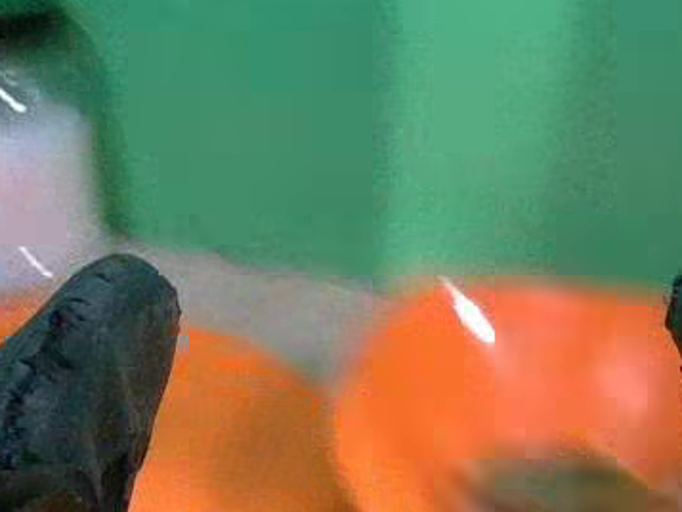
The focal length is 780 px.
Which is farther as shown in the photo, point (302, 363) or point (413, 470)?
point (302, 363)

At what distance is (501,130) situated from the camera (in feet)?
1.296

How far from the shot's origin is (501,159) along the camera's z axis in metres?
0.401

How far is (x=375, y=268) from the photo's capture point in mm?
457

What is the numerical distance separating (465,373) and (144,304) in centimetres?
25.6

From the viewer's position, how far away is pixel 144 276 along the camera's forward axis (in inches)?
3.68

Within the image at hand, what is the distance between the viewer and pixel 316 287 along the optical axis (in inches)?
18.14

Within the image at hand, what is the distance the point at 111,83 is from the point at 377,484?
0.329m

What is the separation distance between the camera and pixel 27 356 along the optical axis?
73mm

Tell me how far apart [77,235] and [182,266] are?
0.210 feet

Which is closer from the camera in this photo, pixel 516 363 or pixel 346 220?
pixel 516 363

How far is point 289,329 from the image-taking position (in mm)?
424

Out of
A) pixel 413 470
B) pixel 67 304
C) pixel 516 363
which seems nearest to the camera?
pixel 67 304

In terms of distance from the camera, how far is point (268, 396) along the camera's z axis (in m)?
0.353

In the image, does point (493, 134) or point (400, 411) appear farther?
point (493, 134)

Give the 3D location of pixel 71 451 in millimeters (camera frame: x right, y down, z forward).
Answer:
(-23, 17, 69)

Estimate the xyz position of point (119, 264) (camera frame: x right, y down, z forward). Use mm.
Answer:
(-27, 1, 94)

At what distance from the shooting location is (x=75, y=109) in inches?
17.45

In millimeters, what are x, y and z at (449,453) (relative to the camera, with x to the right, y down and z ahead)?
(44, 79, 309)

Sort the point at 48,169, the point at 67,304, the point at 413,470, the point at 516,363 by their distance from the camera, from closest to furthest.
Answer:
the point at 67,304, the point at 413,470, the point at 516,363, the point at 48,169

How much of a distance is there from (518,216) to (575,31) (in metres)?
0.100

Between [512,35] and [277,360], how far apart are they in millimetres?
196

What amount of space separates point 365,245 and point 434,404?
155mm
